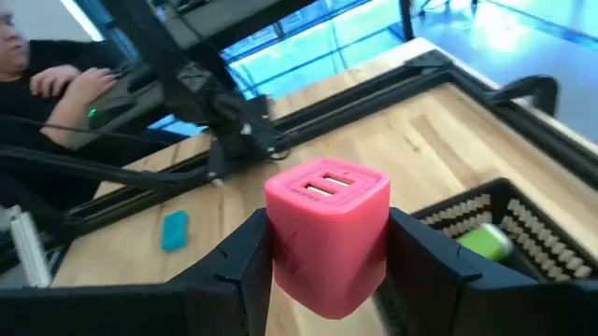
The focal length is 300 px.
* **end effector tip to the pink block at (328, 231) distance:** 0.027 metres.
